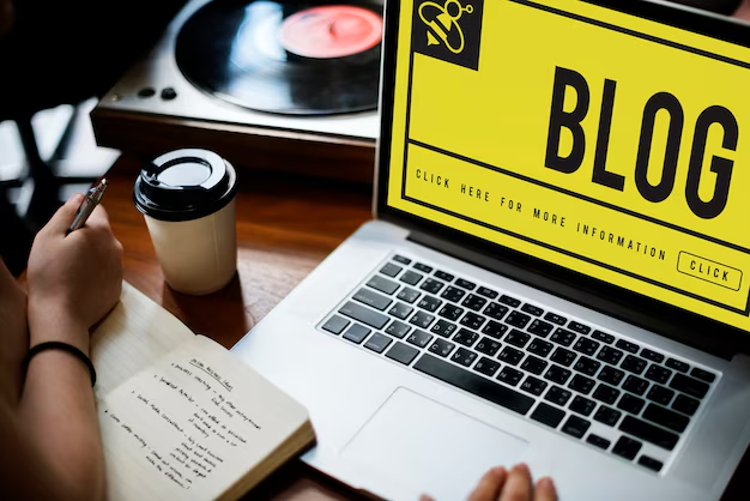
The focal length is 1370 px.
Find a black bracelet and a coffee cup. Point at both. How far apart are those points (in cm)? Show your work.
Black bracelet: at (64, 349), depth ≈ 96.6 cm
Coffee cup: at (191, 218), depth ≈ 100.9 cm
Offset in the image plane ≈ 12.5 cm
Depth offset = 100.9 − 96.6 = 4.3 cm
Distance = √(offset in the image plane² + depth offset²) = √(12.5² + 4.3²) = 13.2 cm
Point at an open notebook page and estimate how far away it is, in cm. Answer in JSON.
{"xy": [133, 338], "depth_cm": 101.0}
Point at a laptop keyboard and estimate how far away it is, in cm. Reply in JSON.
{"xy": [525, 358], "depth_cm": 98.3}
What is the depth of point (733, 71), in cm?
90.3
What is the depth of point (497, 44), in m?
0.98
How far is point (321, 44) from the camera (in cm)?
124.6
